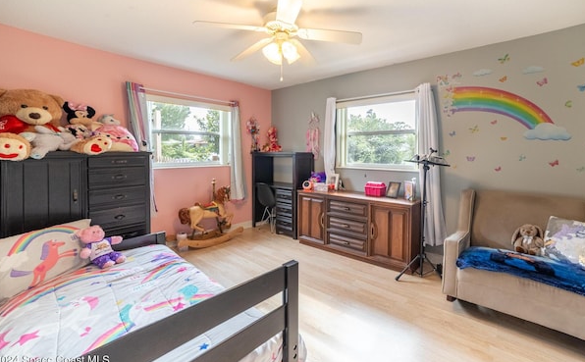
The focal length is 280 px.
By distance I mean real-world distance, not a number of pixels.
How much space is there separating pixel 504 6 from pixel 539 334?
2479 millimetres

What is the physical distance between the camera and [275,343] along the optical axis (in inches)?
48.9

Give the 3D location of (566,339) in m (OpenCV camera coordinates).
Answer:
(1.97, 1.14, 1.92)

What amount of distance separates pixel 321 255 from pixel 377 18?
2.68 meters

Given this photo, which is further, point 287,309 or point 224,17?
point 224,17

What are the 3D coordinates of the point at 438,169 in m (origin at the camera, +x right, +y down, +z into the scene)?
(1.68, -0.13, 3.14)

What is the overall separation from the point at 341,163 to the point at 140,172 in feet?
8.59

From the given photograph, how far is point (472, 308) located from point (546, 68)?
7.65ft

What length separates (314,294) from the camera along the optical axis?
259cm

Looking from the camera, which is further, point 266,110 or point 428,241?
point 266,110

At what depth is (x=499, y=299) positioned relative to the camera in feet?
6.90

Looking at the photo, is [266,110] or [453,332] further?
[266,110]

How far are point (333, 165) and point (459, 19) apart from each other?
2.29 m

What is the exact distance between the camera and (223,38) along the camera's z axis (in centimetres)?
277

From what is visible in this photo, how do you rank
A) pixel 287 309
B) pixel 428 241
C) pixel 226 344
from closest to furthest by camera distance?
pixel 226 344 < pixel 287 309 < pixel 428 241

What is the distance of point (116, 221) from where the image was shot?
2.81 meters

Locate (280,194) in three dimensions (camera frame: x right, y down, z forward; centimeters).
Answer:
(-19, 22, 444)

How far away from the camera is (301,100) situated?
15.0 ft

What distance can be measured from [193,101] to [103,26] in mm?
1475

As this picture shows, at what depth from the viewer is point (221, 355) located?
1.01 m

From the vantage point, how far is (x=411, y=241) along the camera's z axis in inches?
119

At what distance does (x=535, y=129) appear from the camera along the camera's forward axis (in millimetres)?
2628

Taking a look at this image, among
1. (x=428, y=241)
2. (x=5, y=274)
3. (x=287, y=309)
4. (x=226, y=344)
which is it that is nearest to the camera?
(x=226, y=344)
